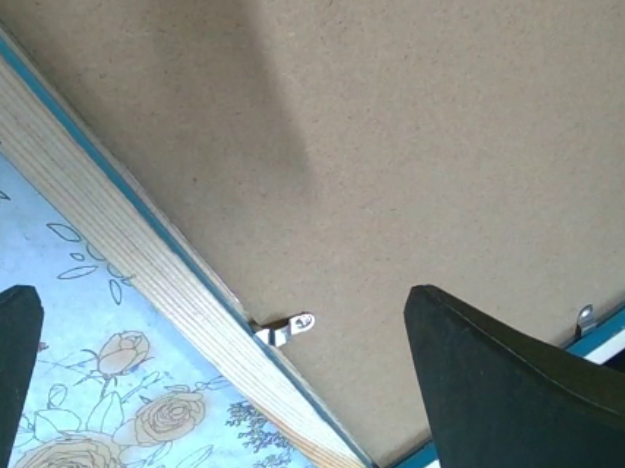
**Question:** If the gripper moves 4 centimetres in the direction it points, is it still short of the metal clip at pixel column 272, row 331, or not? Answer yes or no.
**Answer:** no

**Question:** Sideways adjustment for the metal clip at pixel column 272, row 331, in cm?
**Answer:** 1.5 right

